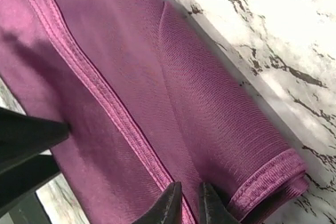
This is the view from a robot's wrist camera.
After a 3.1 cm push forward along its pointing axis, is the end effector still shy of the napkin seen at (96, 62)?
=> yes
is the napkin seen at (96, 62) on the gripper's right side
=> no
